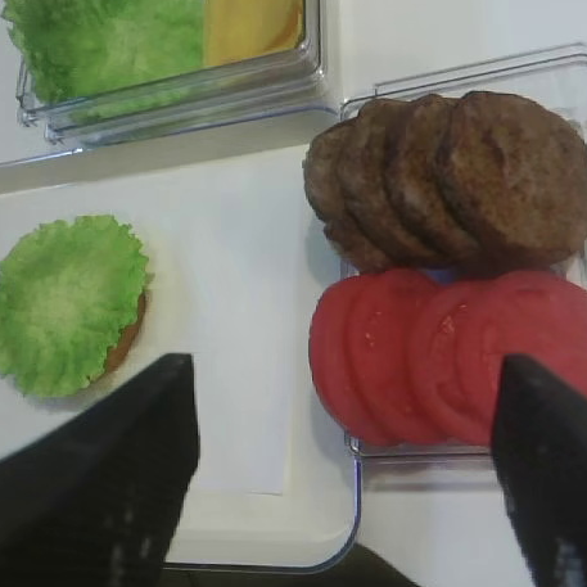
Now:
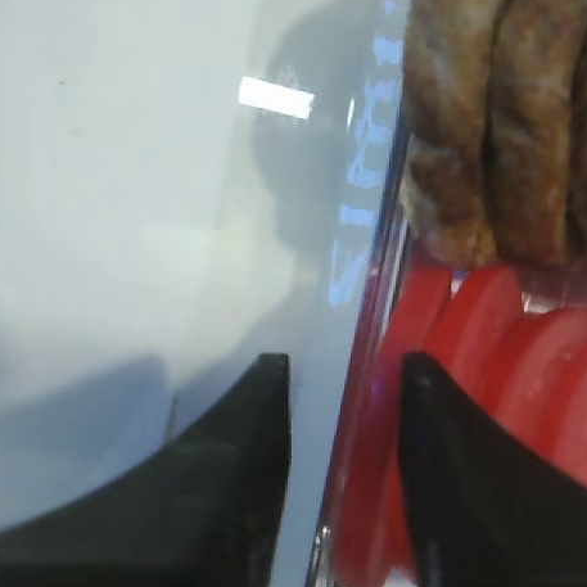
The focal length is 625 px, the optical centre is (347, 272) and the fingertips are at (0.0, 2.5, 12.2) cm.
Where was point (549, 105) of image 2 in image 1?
[358, 188]
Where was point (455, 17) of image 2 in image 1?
[314, 173]
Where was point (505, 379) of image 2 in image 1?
[415, 322]
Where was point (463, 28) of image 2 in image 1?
[317, 176]
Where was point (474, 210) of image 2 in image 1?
[357, 241]
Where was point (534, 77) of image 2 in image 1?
[349, 180]
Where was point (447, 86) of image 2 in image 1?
[319, 197]
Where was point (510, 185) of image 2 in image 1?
[365, 225]
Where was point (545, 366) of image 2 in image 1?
[447, 314]
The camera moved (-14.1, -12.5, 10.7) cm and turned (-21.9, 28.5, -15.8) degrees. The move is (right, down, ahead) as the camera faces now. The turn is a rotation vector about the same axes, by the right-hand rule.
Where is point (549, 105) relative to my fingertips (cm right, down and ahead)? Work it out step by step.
In image 1: (358, 188)
Lens distortion: small
Corrected for the turn = (358, 188) rotated by (21.9, -28.5, 15.8) degrees = (69, -157)
Shift in x = 69 − 549 = -480 px
Pixels from centre = 69 − 347 = -278 px
Depth = (focal length × move right − pixels from centre × move ahead) / shift = (625 × (-14.1) − (-278) × 10.7) / (-480) = (-8812.5 − (-2974.6)) / (-480) = -5837.9 / (-480) = 12.2 cm
Right of the camera = (x − centre x) × depth / focal length = (549 − 347) × 12.2 / 625 = 3.9 cm
Down from the camera = (y − centre y) × depth / focal length = (105 − 272) × 12.2 / 625 = -3.3 cm
Offset = (right, down, depth) − fingertips = (3.9, -3.3, 12.2) − (0.0, 2.5, 12.2) = (3.9, -5.8, 0.0) cm
Is that point where the fingertips would close? no
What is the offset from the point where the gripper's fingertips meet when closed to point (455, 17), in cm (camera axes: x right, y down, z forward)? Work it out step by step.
In image 1: (314, 173)
Lens distortion: small
Corrected for the turn = (314, 173) rotated by (21.9, -28.5, 15.8) degrees = (10, -210)
Shift in x = 10 − 455 = -445 px
Pixels from centre = 10 − 347 = -337 px
Depth = (focal length × move right − pixels from centre × move ahead) / shift = (625 × (-14.1) − (-337) × 10.7) / (-445) = (-8812.5 − (-3605.9)) / (-445) = -5206.6 / (-445) = 11.7 cm
Right of the camera = (x − centre x) × depth / focal length = (455 − 347) × 11.7 / 625 = 2.0 cm
Down from the camera = (y − centre y) × depth / focal length = (17 − 272) × 11.7 / 625 = -4.8 cm
Offset = (right, down, depth) − fingertips = (2.0, -4.8, 11.7) − (0.0, 2.5, 12.2) = (2.0, -7.3, -0.5) cm
Is that point where the fingertips would close? no
